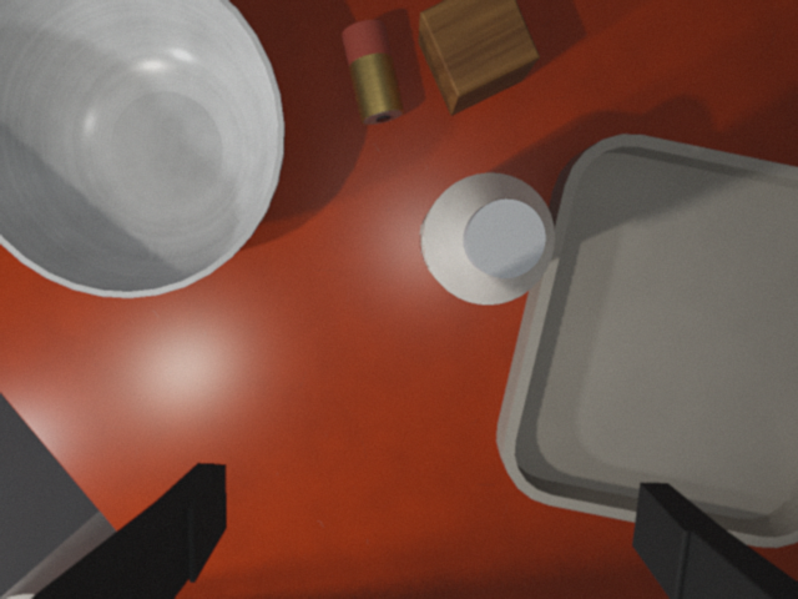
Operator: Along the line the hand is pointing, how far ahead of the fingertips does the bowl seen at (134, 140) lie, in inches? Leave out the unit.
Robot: 7.7
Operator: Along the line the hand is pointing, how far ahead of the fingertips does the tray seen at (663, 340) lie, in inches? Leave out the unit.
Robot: 7.5
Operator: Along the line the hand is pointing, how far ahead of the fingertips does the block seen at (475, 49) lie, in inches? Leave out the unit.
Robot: 6.2
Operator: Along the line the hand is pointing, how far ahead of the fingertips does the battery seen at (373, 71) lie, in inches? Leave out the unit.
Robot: 6.9
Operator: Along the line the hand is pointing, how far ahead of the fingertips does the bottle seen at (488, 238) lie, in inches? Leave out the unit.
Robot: 2.9
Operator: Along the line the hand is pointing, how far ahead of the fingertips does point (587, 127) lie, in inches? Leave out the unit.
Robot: 7.8
